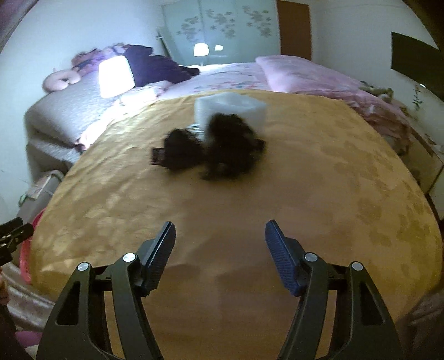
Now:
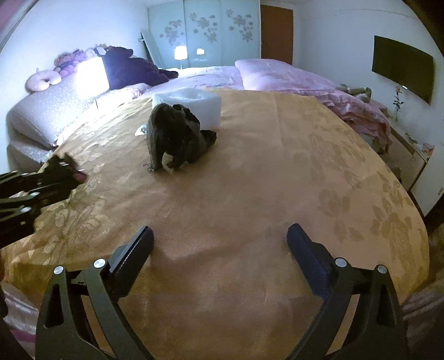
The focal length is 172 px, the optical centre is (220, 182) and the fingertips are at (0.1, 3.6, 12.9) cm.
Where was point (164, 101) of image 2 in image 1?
[215, 110]
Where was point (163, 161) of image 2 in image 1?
[218, 170]
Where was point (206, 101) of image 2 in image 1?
[256, 110]
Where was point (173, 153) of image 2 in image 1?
[227, 162]
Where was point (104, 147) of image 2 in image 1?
[144, 151]
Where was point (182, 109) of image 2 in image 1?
[238, 119]
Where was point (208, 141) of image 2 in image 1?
[260, 150]
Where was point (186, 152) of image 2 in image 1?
[241, 161]
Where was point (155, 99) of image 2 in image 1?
[200, 104]
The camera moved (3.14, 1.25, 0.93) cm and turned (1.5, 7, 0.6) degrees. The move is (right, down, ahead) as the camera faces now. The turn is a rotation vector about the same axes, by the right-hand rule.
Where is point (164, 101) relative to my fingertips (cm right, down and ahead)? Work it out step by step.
Match in image 1: (215, 110)
Lens distortion: too large to triangulate
Depth ~ 17.8 cm
Right of the camera ~ -6.6 cm
Down from the camera ~ -9.5 cm
Offset = (right, down, depth) - fingertips = (-6.6, -9.5, 17.8) - (0.1, 3.6, 12.9) = (-6.7, -13.1, 4.9) cm
If I closed now, would that point be between the fingertips? no
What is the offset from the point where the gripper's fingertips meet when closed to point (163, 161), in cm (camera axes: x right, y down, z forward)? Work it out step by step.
Match in image 1: (218, 170)
Lens distortion: too large to triangulate
Depth ~ 17.4 cm
Right of the camera ~ -6.1 cm
Down from the camera ~ -2.2 cm
Offset = (right, down, depth) - fingertips = (-6.1, -2.2, 17.4) - (0.1, 3.6, 12.9) = (-6.2, -5.8, 4.5) cm
If I closed now, would that point be between the fingertips? no
